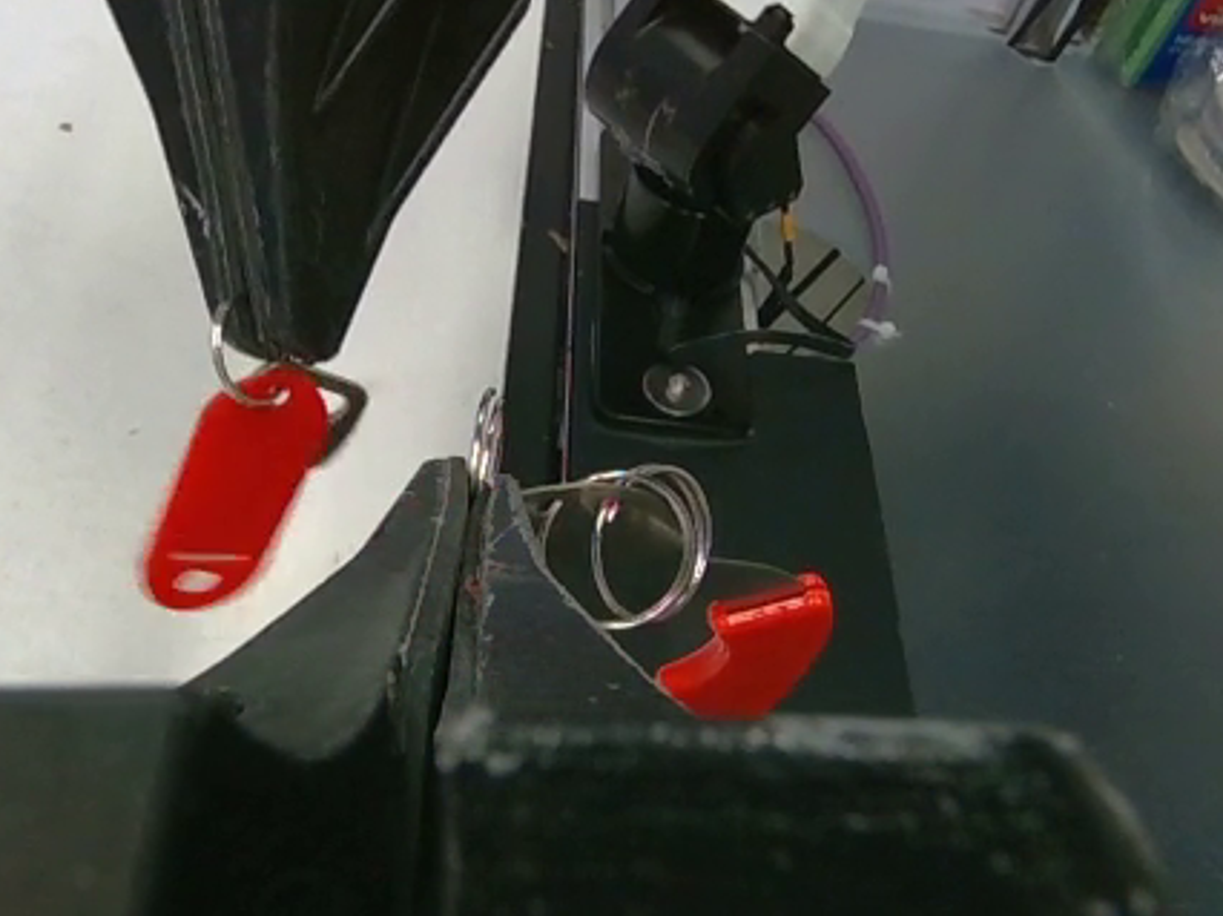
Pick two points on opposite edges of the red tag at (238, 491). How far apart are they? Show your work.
Physical span ≈ 2.0 cm
Endpoints: (181, 462), (286, 515)
Span in the image = √((286 - 181)² + (515 - 462)²) = 118 px
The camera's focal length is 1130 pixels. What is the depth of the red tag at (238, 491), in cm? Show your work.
Depth = focal length × physical span / span in the image = 1130 × 2.0 / 118 = 19.2 cm
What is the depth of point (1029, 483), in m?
0.495
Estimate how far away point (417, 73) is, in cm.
18.9
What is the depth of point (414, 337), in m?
0.509
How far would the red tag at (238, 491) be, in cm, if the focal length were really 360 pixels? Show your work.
Depth = focal length × physical span / span in the image = 360 × 2.0 / 118 = 6.1 cm
